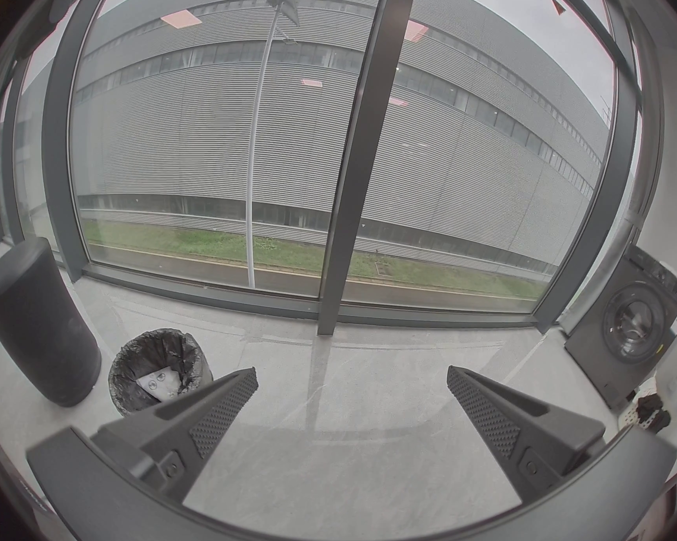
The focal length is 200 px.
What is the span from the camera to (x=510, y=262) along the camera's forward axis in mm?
840

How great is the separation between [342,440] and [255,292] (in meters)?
0.657

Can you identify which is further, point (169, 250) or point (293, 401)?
point (169, 250)

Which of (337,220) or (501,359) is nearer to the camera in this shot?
(337,220)

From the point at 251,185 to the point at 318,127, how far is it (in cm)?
29.5

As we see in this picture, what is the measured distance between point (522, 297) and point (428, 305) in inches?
27.72

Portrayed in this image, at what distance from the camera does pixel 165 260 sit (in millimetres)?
772

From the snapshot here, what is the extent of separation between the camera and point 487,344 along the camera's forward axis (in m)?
0.853

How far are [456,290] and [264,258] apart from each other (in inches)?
35.52

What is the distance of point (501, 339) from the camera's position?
2.935 ft

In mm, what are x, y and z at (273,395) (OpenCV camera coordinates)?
(-204, 383, 554)

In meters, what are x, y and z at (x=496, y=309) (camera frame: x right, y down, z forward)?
(0.944, 0.236, 1.005)

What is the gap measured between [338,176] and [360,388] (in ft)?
2.334

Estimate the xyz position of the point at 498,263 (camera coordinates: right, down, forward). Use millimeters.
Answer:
(793, -34, 841)

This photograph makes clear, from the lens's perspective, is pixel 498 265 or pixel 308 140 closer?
pixel 308 140

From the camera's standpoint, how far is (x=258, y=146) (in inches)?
22.64

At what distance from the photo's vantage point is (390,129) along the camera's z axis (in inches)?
21.69

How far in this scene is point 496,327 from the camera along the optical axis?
3.162 feet

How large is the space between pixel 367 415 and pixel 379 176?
0.769 metres

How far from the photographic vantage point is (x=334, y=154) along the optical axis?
1.975 ft

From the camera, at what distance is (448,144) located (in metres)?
0.570
